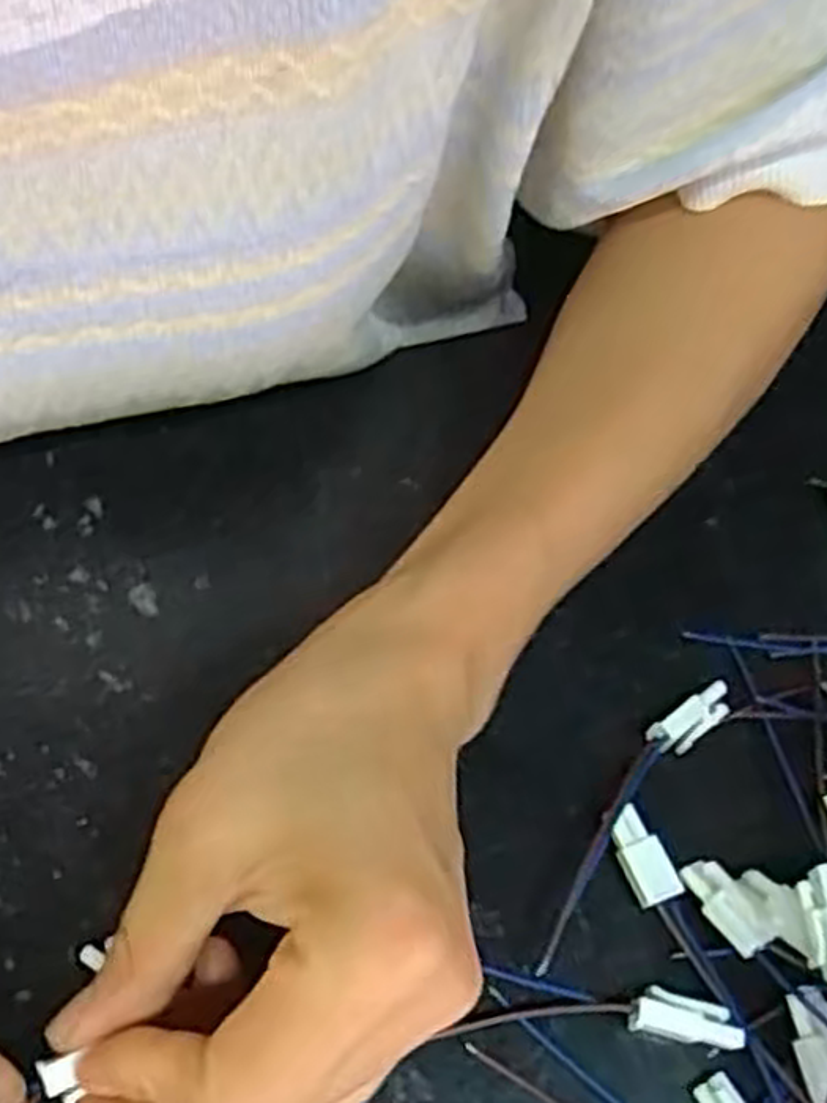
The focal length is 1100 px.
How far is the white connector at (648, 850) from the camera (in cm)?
28.2
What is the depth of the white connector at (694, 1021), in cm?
26.4
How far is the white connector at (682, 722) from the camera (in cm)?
30.1
